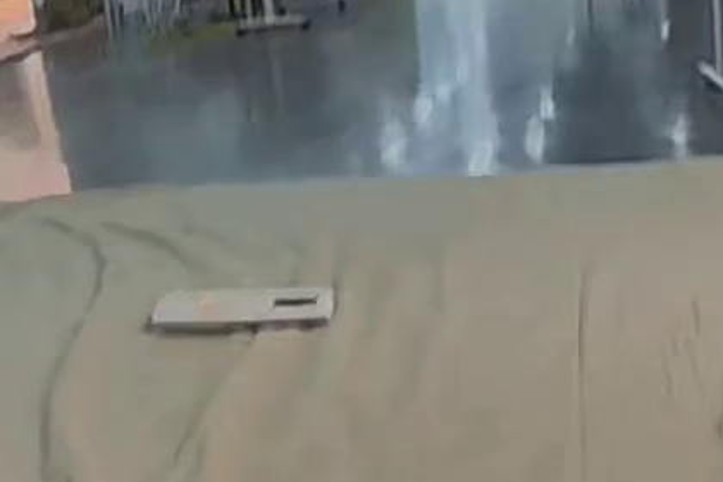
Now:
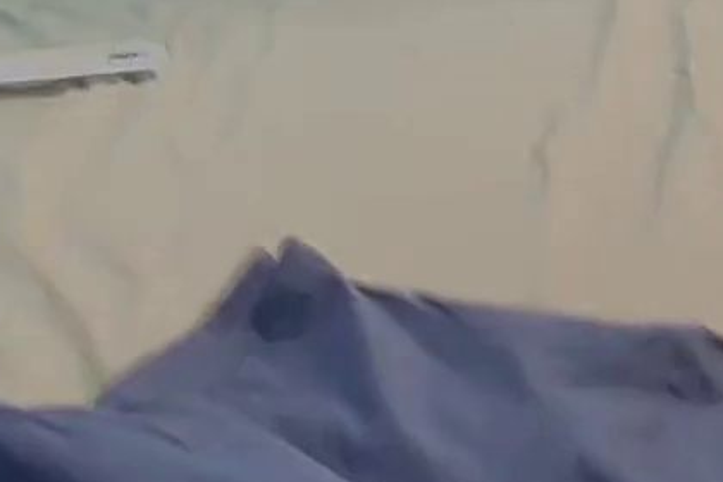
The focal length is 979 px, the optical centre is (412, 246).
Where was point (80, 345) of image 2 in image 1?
out of view
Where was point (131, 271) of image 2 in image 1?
out of view
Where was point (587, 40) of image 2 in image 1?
out of view
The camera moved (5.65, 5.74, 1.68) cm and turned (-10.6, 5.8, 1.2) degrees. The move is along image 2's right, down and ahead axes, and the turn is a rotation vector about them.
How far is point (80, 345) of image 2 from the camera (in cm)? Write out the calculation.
Match in image 1: out of view, so can't triangulate
Depth ~ 46.4 cm
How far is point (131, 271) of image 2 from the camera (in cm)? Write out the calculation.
Match in image 1: out of view, so can't triangulate
Depth ~ 51.9 cm
